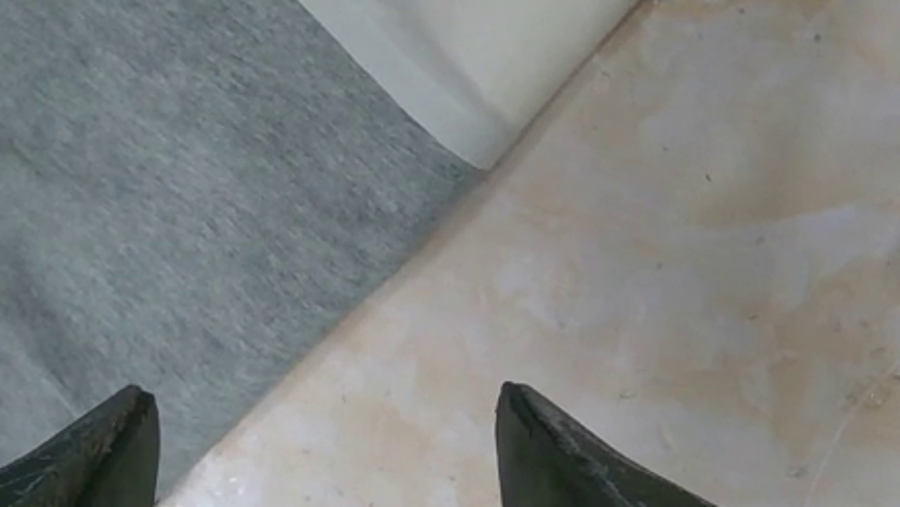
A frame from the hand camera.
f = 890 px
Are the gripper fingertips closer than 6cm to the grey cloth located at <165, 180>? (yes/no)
No.

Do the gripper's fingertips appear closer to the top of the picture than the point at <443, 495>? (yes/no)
Yes.

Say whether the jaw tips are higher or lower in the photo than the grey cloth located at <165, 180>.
Lower.

